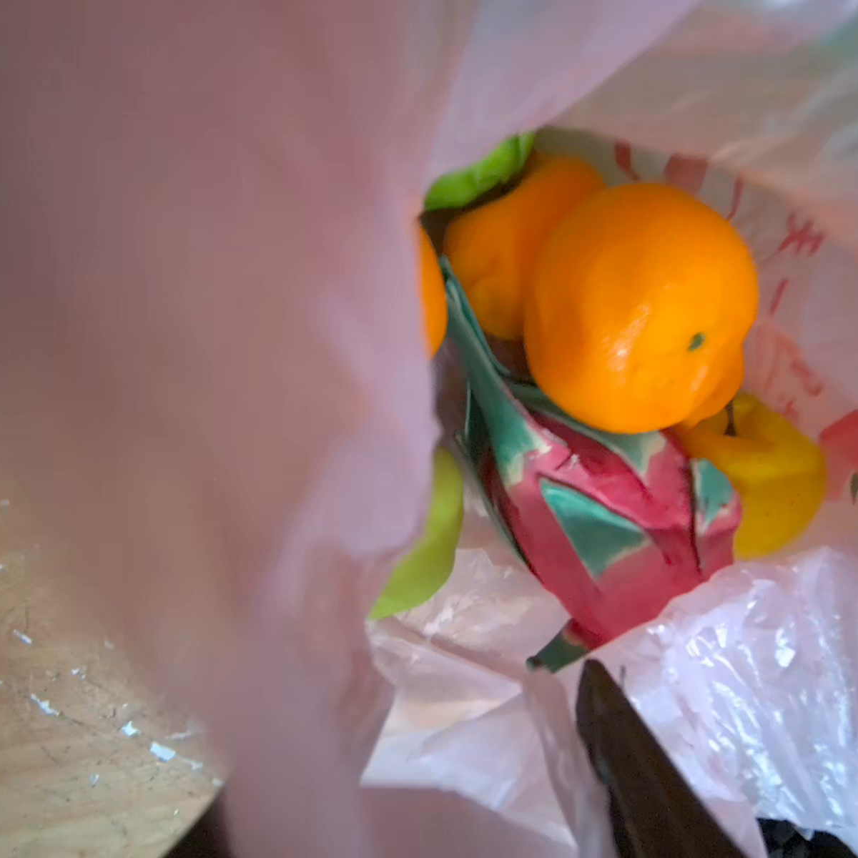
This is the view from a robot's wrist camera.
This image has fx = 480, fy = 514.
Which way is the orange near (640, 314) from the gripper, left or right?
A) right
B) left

A

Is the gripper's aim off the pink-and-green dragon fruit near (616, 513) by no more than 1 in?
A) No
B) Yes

A

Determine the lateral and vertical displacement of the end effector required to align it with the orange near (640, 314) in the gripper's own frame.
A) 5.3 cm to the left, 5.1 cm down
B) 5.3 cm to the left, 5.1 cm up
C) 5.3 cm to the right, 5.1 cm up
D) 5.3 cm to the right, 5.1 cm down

C

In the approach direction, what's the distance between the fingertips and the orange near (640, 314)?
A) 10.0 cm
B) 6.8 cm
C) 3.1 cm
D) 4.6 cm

B

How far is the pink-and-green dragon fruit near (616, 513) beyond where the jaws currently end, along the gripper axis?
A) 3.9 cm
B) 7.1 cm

B

